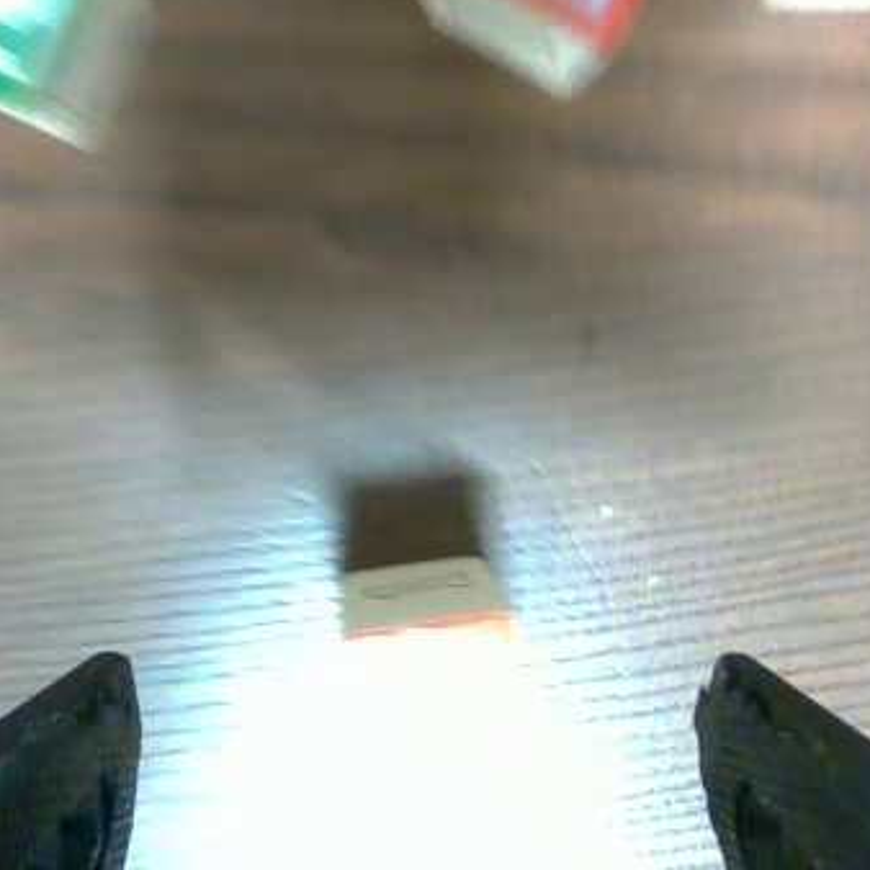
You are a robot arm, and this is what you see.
> The green cube at pixel x=21, y=19: left or right of the hand? Tell me briefly.
I'm going with left.
> how far forward along the gripper's axis is the green cube at pixel x=21, y=19 relative to the finger tips
I need it in m. Tell me briefly.
About 0.058 metres along the axis.
> quick one: wrist camera frame, up or down for the fingers to point at the green cube at pixel x=21, y=19
Tell me briefly.
Needs to go up.
